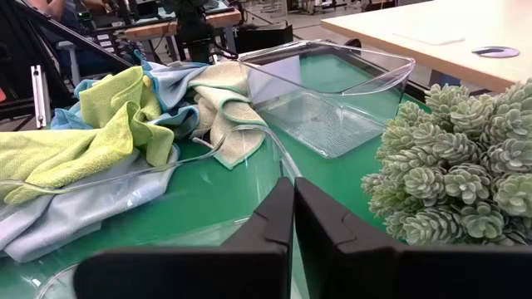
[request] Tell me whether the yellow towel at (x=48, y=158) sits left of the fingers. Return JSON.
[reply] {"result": true}
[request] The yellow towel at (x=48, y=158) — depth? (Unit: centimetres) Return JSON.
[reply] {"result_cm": 33.2}
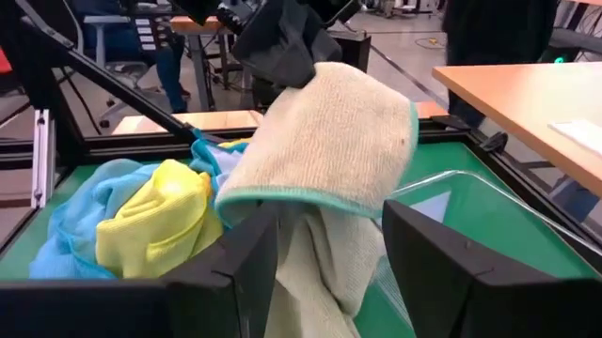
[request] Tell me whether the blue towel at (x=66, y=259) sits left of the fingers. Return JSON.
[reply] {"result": true}
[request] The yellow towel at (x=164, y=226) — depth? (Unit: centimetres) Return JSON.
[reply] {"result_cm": 29.5}
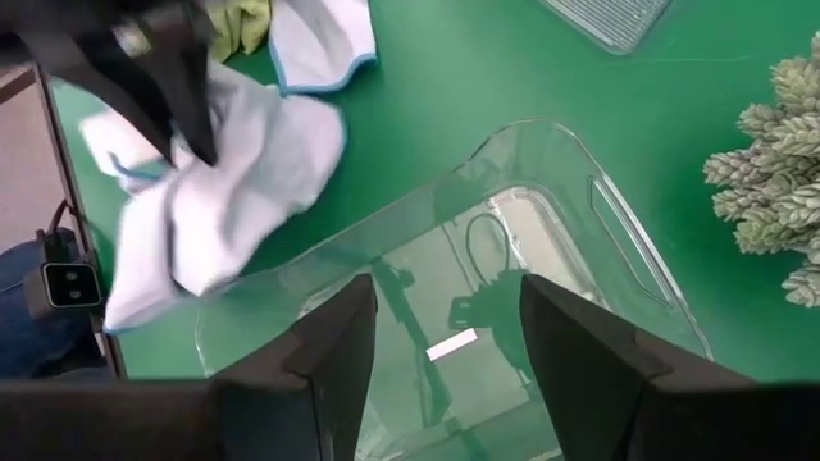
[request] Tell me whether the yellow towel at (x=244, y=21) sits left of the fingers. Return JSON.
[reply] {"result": true}
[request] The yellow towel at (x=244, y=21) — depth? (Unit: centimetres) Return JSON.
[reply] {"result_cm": 38.8}
